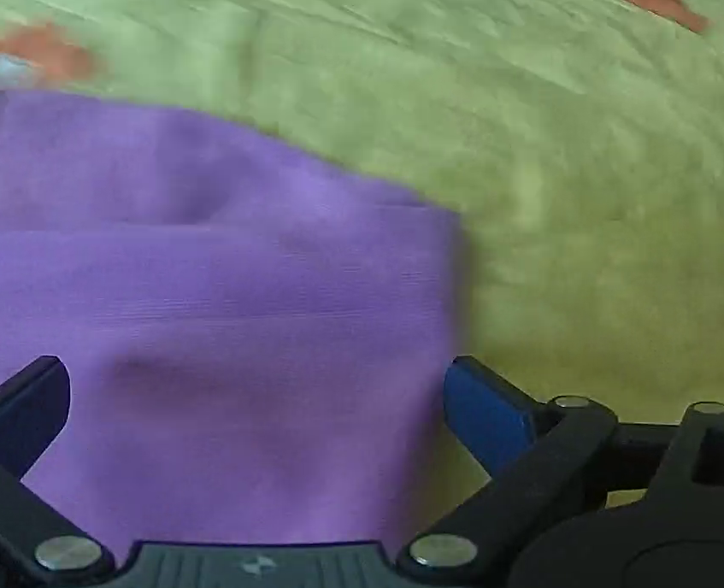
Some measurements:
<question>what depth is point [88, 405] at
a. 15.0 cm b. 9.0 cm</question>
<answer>a</answer>
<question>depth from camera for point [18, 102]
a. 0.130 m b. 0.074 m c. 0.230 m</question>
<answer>c</answer>
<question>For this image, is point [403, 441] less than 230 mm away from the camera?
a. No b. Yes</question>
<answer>b</answer>
